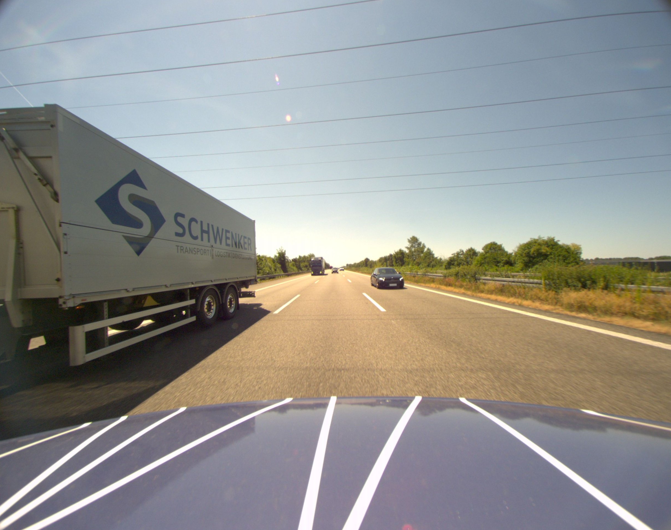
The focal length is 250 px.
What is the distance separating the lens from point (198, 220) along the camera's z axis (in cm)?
604

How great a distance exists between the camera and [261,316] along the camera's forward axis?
8818mm

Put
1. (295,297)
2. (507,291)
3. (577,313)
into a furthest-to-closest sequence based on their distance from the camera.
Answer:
(295,297) > (507,291) > (577,313)

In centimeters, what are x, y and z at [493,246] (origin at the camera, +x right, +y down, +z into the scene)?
(3156, -357, 5066)

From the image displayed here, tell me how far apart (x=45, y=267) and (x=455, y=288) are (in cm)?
1574

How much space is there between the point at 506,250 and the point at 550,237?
11.4 meters

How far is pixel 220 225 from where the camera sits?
7.19 meters

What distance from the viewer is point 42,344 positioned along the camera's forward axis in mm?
3543

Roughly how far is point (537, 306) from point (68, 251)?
41.6 ft

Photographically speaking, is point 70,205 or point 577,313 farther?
point 577,313

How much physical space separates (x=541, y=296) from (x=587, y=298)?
53.9 inches

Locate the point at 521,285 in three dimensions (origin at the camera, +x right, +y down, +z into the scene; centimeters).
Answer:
(811, 92, 1098)

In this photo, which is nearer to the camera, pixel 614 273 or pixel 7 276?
pixel 7 276

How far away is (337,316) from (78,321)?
6.14m

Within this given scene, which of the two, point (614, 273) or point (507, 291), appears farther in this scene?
point (507, 291)

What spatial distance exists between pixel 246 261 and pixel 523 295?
35.7 ft

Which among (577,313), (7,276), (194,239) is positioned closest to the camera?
(7,276)

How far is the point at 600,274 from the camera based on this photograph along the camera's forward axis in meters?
8.25

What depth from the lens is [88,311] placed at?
3273 millimetres

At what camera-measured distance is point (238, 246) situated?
848cm

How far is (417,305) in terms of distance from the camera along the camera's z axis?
34.2 feet

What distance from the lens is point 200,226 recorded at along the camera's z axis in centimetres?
612

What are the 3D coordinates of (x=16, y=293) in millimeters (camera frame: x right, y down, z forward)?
(-4015, 360, 3101)
